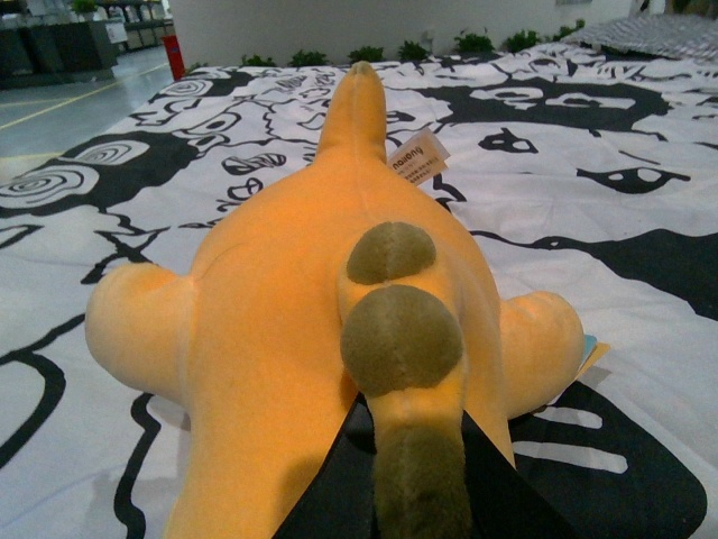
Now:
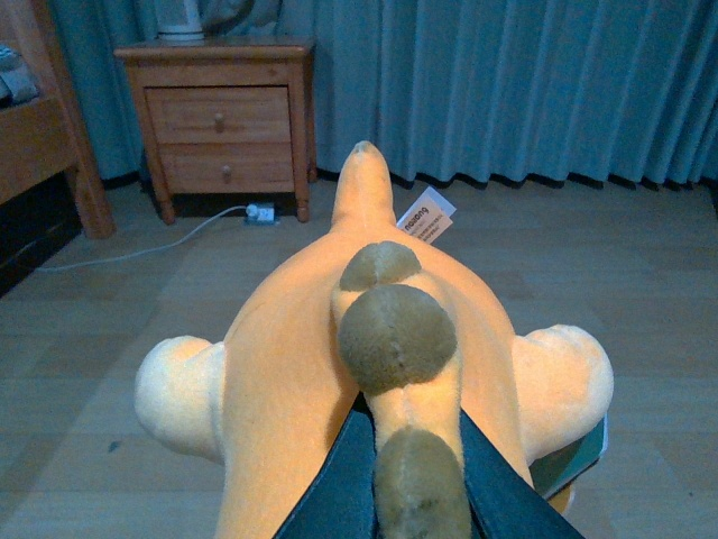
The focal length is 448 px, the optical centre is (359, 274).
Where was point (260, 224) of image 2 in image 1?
hidden
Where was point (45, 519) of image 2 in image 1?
out of view
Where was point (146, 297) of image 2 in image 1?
hidden
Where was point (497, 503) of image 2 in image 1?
on the gripper
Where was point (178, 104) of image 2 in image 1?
hidden
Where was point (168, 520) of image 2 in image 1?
out of view
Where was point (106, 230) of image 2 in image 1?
hidden
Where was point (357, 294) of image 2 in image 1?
moved
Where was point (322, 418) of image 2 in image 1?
moved
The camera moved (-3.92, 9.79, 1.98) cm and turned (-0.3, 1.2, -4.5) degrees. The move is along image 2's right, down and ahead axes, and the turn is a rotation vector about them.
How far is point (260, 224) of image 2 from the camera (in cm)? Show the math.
In image 1: hidden, so can't triangulate
Depth ≈ 137.3 cm
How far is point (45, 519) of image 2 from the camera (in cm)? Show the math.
In image 1: out of view, so can't triangulate
Depth ≈ 62.0 cm
